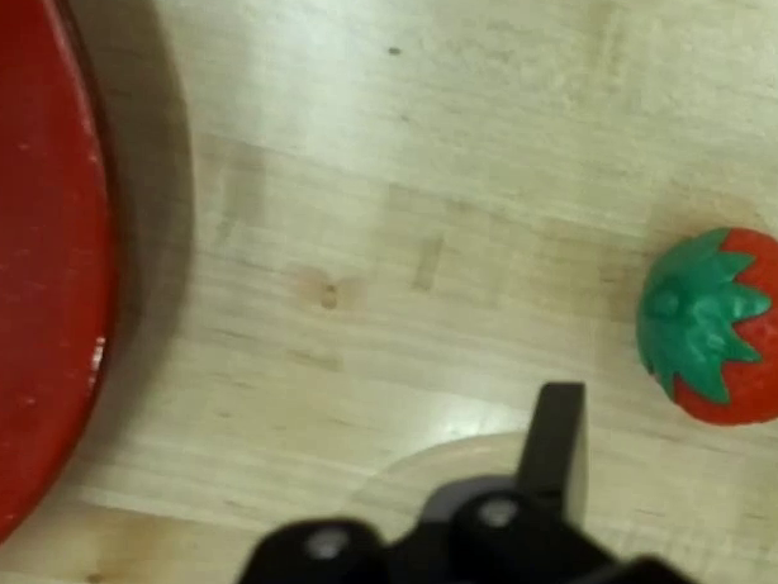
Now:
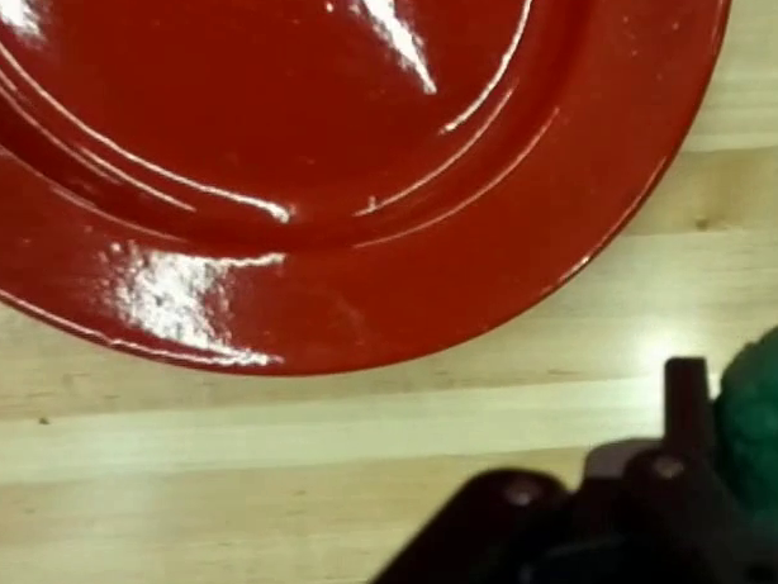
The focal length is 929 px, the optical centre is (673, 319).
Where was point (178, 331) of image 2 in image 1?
out of view
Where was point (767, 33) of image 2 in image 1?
[194, 408]
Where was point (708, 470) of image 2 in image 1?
on the gripper
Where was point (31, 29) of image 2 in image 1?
out of view
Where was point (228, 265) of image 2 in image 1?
out of view
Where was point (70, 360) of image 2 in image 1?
out of view
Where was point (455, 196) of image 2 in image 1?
out of view
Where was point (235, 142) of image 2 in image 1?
out of view
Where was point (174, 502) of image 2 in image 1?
out of view
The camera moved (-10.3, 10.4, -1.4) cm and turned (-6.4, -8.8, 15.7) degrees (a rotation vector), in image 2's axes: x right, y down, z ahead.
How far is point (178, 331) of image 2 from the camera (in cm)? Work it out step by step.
In image 1: out of view, so can't triangulate
Depth ~ 27.5 cm
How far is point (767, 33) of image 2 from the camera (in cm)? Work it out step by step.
In image 1: (194, 408)
Lens distortion: small
Corrected for the turn = (194, 408) rotated by (6.4, 8.8, -15.7) degrees = (390, 401)
Disparity in x = 390 - 767 = -377 px
Pixels from centre = 390 - 673 = -283 px
Depth = (focal length * move right - pixels from centre * move ahead) / disparity = (929 * (-10.3) - (-283) * (-1.4)) / (-377) = (-9568.7 - 396.2) / (-377) = -9964.9 / (-377) = 26.4 cm
